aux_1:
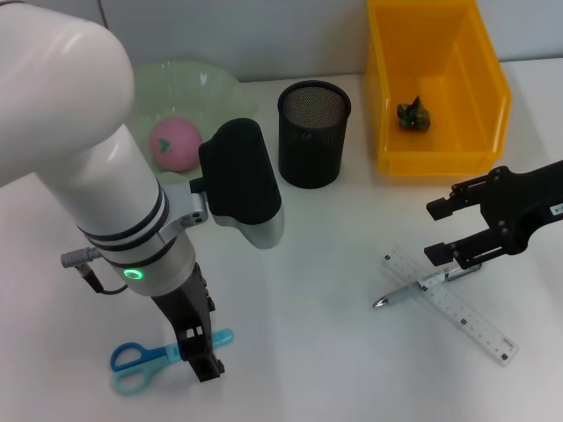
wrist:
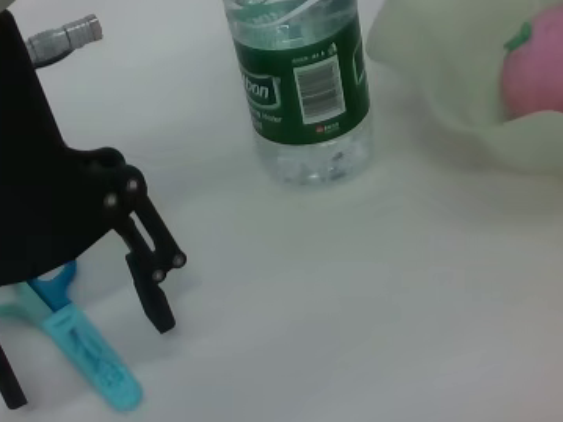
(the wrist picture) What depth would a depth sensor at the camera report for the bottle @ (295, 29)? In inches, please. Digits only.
16.3
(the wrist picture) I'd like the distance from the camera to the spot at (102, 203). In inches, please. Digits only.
13.5
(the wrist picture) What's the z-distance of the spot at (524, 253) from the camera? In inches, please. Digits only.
16.3
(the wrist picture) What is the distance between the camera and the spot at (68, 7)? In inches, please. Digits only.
26.7
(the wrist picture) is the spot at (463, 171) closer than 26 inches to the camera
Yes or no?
yes
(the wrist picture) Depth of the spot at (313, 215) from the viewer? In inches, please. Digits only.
17.9
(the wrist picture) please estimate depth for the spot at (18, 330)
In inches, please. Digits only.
16.9
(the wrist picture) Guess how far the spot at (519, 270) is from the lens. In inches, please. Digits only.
16.0
